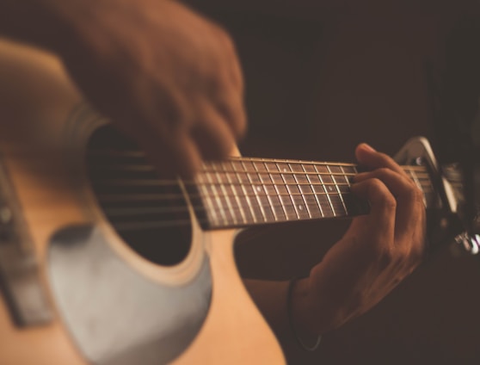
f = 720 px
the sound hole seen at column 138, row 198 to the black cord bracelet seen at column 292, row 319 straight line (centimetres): 27.7
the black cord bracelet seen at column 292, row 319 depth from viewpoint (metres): 0.702
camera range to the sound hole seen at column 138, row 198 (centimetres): 48.5
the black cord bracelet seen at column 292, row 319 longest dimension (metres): 0.068
